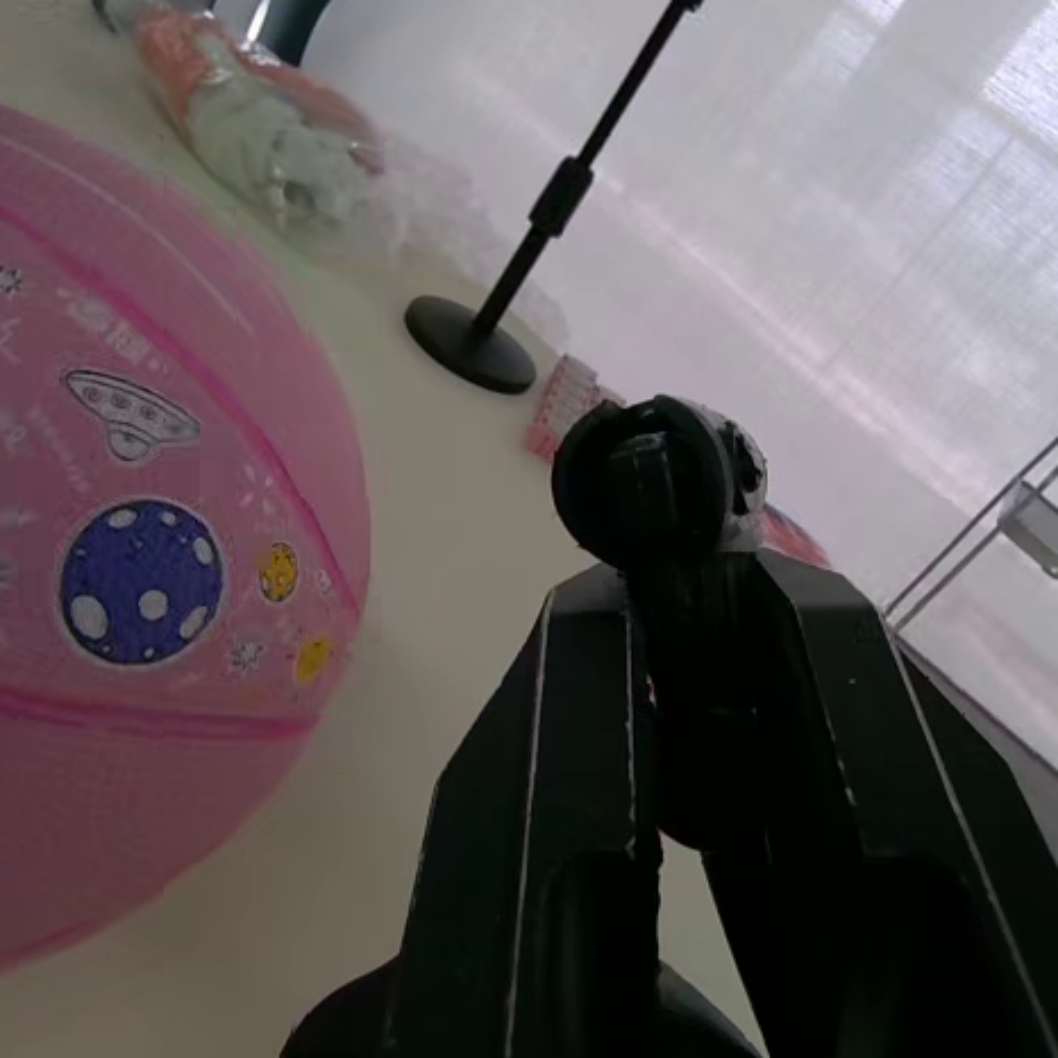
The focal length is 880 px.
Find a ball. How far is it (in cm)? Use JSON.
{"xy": [123, 493], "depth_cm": 14.1}
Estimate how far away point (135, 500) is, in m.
0.142
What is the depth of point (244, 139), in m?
0.606
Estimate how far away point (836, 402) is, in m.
0.775
